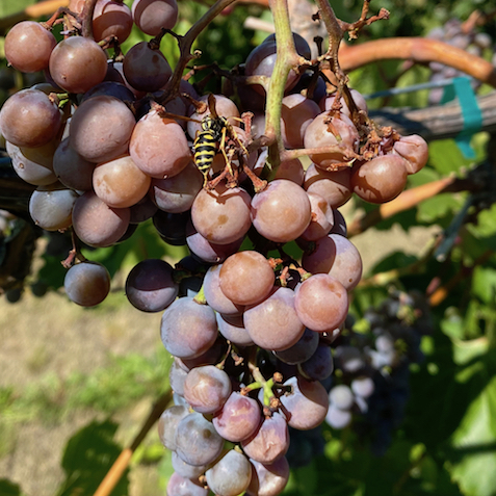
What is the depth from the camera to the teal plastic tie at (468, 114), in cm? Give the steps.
Edges: (451, 78), (475, 156)
True size across the view ≈ 3.9 cm
Size in pixels = √((475 − 451)² + (156 − 78)²) = 82 px
Focal length ≈ 810 px
Depth = focal length × true size / size in pixels = 810 × 3.9 / 82 = 38.5 cm
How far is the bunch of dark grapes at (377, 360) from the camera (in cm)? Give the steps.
Edges: (419, 293), (370, 445)
True size across the view ≈ 9.4 cm
Size in pixels = √((419 − 370)² + (445 − 293)²) = 160 px
Depth = focal length × true size / size in pixels = 810 × 9.4 / 160 = 47.6 cm
